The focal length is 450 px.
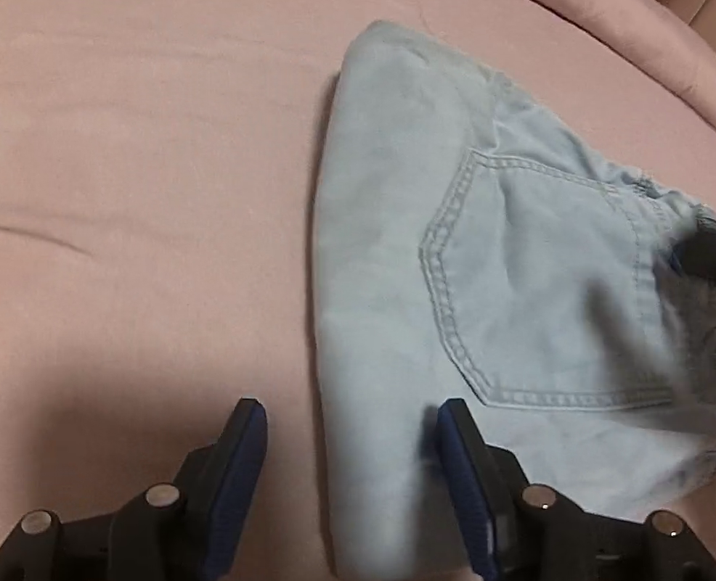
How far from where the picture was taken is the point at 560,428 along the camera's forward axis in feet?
0.44

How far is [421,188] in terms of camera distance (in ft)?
0.48

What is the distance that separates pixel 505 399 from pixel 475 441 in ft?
0.14

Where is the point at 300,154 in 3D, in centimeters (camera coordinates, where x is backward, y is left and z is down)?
(-16.8, 2.3, -5.3)

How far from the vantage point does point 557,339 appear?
146 millimetres

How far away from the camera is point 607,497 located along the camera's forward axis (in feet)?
0.41

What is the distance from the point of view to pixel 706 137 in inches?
19.36

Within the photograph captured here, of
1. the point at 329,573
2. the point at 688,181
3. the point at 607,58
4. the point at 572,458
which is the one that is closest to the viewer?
the point at 329,573

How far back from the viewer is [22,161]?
0.405 ft

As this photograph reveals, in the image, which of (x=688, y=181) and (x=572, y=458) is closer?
(x=572, y=458)

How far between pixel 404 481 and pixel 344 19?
25.9 cm

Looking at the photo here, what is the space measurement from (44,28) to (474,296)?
24.8cm

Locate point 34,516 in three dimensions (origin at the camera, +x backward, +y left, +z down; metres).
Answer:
(-0.060, 0.062, 0.043)

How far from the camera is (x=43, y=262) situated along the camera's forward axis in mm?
111

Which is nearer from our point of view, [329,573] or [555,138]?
[329,573]

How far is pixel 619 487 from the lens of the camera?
12.6 cm

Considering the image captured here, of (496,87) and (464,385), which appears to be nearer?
(464,385)

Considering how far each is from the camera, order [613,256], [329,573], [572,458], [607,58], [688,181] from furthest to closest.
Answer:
[607,58], [688,181], [613,256], [572,458], [329,573]

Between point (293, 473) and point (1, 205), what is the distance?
13.0cm

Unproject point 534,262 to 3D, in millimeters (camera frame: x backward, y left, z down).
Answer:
(-153, -64, -10)

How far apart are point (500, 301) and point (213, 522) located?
11.3 centimetres

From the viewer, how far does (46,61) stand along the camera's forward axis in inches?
5.91

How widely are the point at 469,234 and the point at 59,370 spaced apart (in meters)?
0.13
